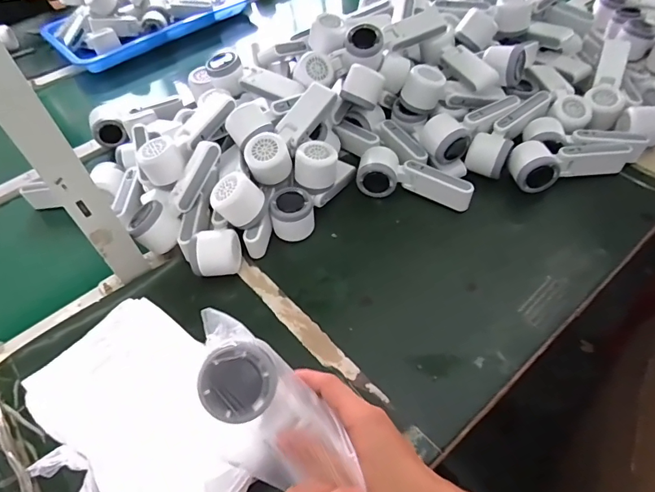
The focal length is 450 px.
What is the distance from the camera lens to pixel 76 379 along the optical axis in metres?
0.45

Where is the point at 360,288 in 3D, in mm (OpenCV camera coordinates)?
(41, 53, 557)

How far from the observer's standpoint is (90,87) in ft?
3.46

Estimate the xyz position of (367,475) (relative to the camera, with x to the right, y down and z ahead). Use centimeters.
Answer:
(2.8, 16.2, 31.5)

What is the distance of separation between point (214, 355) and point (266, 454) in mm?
86

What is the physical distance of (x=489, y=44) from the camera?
752mm

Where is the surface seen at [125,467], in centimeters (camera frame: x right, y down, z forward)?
(-18.5, 20.3, 40.8)

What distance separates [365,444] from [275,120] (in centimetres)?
46.4

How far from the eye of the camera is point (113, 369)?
458 millimetres

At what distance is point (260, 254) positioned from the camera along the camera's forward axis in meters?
0.60

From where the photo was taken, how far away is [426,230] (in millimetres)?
627

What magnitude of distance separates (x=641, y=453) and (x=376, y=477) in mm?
503

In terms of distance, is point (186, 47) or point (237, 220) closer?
point (237, 220)

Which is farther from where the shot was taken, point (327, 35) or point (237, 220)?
point (327, 35)

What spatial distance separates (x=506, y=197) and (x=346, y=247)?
0.26 metres

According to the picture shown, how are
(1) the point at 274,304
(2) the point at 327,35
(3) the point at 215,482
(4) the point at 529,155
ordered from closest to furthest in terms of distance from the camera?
(3) the point at 215,482
(1) the point at 274,304
(4) the point at 529,155
(2) the point at 327,35

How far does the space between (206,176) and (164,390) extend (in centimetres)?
30.9

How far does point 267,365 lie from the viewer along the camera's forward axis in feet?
1.08

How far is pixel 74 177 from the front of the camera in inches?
18.42

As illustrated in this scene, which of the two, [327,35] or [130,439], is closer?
[130,439]

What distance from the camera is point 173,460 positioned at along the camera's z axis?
1.342ft

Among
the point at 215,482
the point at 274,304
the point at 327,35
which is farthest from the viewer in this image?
the point at 327,35

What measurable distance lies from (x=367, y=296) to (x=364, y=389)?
115mm
